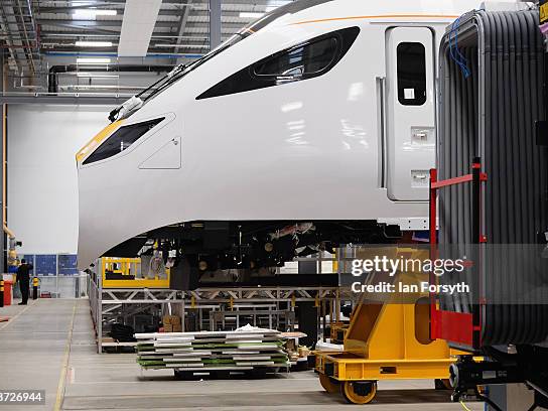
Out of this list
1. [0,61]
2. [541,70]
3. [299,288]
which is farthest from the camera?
[0,61]

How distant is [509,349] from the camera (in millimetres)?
4780

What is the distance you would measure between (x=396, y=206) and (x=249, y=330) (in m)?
3.71

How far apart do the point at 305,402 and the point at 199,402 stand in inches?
43.1

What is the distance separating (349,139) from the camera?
8758mm

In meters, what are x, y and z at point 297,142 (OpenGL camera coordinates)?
(0.23, 0.60, -8.80)

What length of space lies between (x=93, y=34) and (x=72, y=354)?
19.6 m

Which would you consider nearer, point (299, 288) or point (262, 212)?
point (262, 212)

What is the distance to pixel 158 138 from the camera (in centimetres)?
905

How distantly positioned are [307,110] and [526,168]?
447 cm

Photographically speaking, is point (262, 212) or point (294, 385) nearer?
point (262, 212)

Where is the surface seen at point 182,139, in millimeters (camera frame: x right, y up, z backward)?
(-883, 639, -8971)

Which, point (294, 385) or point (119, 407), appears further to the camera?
point (294, 385)

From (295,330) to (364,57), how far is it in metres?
7.41

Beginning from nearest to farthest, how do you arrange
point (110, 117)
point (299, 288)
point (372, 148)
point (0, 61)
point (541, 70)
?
1. point (541, 70)
2. point (372, 148)
3. point (110, 117)
4. point (299, 288)
5. point (0, 61)

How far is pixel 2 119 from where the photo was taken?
3389 cm

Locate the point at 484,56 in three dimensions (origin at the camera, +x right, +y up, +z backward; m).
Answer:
(1.04, 0.73, -4.56)

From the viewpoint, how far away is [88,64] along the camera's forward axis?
115ft

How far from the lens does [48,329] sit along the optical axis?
66.9 feet

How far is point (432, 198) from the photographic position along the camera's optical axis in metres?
5.10

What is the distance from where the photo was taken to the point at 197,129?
8946 millimetres

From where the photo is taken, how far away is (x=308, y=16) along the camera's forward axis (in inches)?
362

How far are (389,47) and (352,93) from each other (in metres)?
0.58
